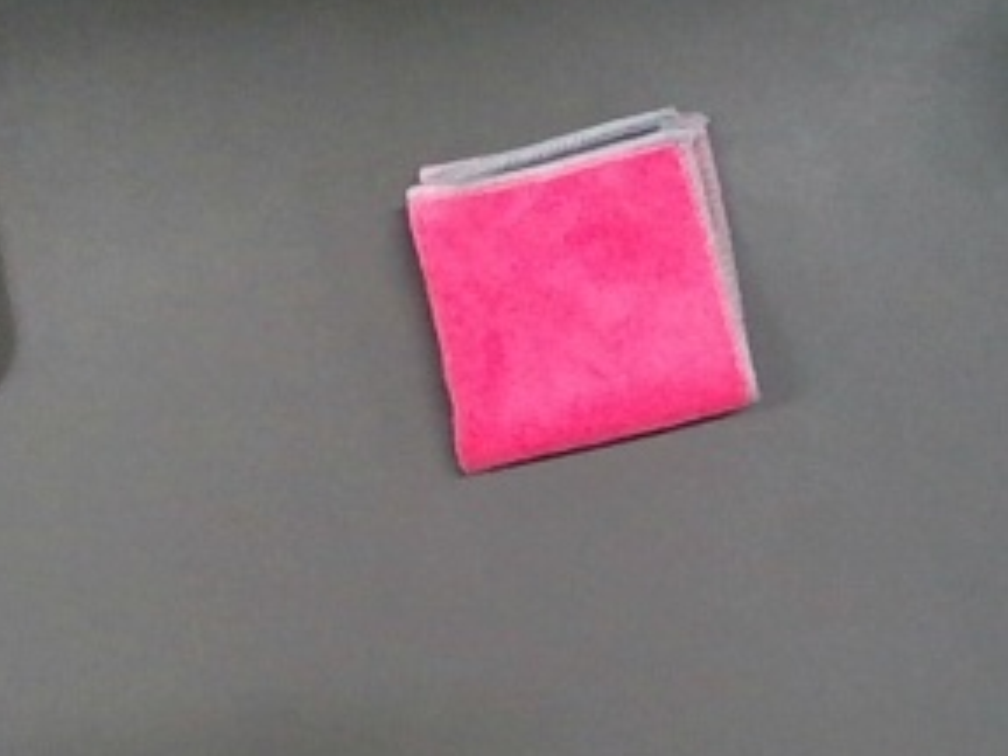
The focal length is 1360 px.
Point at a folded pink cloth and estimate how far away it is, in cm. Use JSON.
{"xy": [579, 285], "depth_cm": 53.0}
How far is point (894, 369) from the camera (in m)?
0.539
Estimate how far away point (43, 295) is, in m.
0.574
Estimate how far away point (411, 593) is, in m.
0.570
